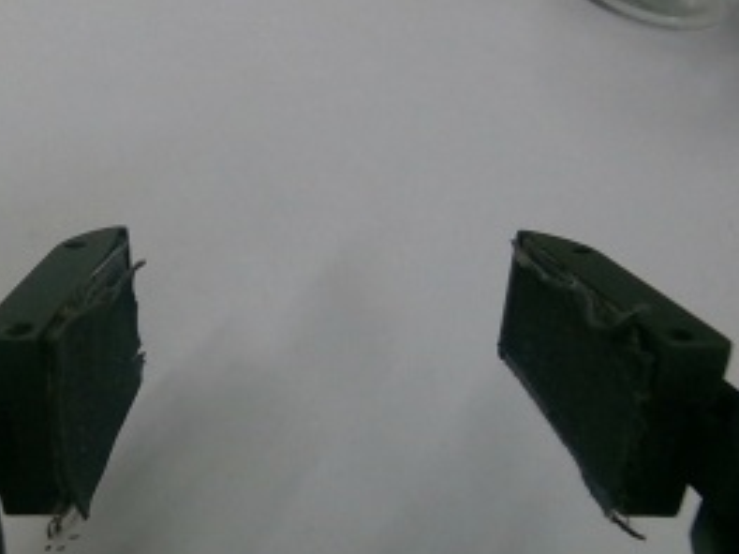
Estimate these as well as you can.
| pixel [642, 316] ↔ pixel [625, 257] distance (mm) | 107 |
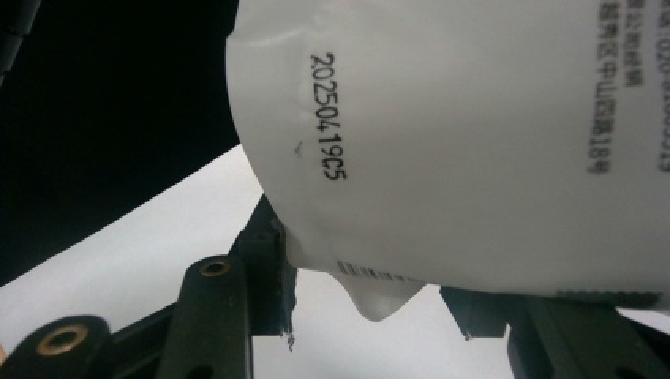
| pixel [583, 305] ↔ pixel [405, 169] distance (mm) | 40 |
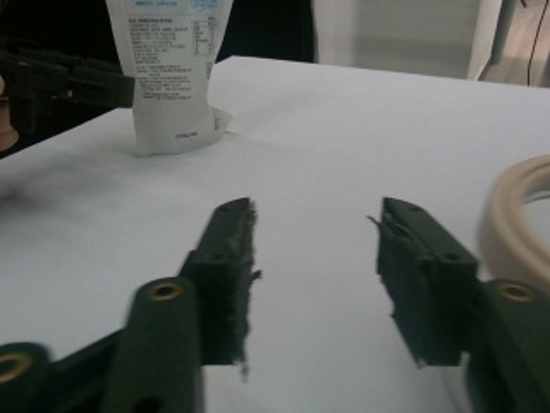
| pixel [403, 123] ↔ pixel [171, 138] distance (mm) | 222 |
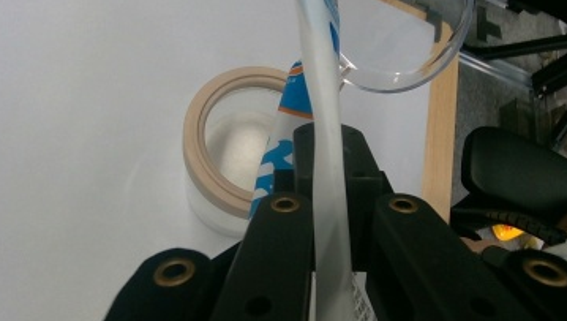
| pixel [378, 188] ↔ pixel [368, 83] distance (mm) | 95 |
